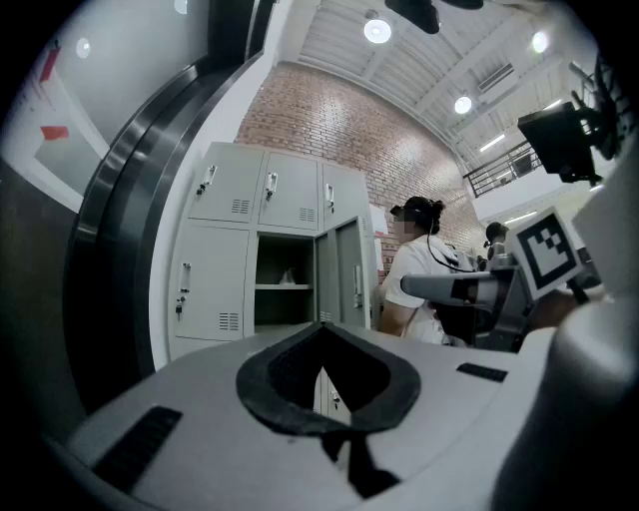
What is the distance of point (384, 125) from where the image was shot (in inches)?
84.48

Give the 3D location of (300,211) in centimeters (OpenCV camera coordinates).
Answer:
(-9.2, -18.8, 65.3)

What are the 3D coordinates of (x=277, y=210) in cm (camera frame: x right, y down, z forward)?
(-18.6, -18.5, 61.6)

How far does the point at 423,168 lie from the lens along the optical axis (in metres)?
2.269

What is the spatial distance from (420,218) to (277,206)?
66.8 centimetres

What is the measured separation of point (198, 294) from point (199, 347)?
19.0 cm

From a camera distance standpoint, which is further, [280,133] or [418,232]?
[280,133]

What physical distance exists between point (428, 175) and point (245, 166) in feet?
10.160

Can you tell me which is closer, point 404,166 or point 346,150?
point 346,150

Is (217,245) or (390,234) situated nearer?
(217,245)

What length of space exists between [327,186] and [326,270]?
456 mm

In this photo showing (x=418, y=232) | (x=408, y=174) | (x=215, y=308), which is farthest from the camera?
(x=408, y=174)

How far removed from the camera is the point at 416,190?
1.911 m

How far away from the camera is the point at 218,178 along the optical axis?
0.544 meters

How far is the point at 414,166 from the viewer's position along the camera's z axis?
2117 mm

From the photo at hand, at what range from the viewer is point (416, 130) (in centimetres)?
290.1

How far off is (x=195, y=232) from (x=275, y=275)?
42.5 cm

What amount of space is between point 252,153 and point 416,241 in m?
0.872

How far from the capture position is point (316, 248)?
0.640 meters

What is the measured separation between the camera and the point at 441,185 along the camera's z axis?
8.060 ft

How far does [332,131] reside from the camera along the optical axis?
1.511 m

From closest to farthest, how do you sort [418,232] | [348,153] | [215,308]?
[215,308] → [418,232] → [348,153]

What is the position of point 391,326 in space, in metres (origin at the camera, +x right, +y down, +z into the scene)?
(0.272, 0.282, 0.512)
